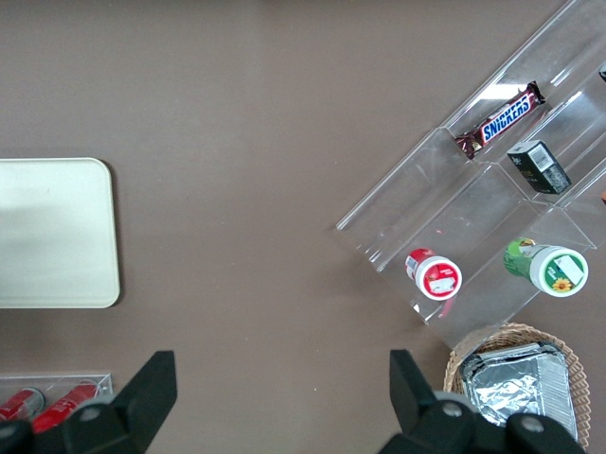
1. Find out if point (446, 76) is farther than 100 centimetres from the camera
nope
